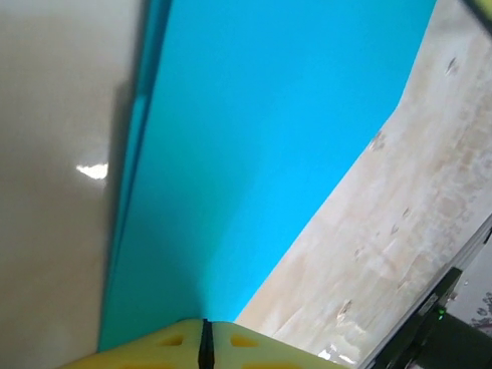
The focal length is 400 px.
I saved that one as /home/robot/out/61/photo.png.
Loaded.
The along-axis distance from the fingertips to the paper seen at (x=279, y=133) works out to 12mm.
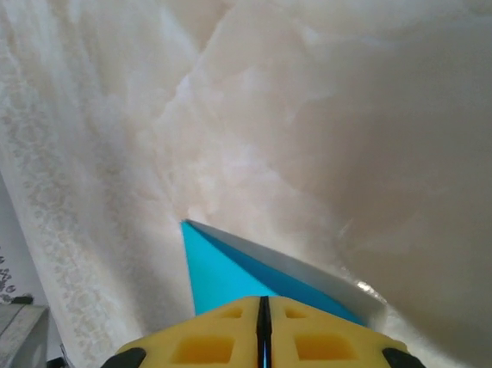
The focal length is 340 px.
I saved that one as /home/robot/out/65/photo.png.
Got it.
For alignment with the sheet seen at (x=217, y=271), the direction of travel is left.
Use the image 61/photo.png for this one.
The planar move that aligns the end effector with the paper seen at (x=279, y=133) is 15mm right and 47mm up.
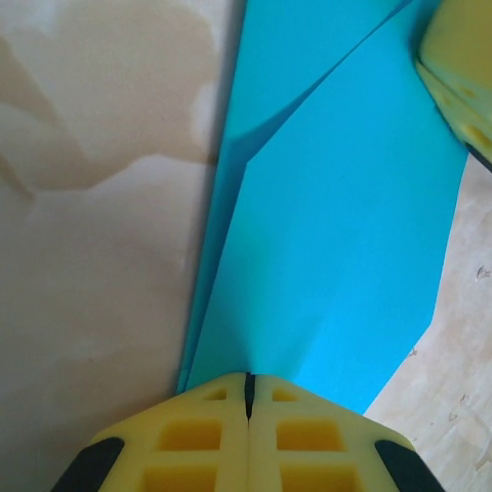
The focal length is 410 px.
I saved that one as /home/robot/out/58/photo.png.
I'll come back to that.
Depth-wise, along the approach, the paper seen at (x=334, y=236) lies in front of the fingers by 19mm.
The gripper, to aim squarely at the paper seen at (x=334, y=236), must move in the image up.
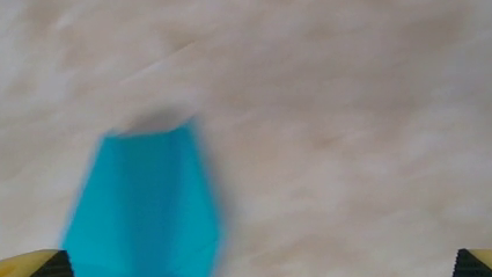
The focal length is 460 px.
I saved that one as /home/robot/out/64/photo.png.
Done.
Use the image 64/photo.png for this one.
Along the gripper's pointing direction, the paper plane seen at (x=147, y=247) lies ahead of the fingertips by 158mm.
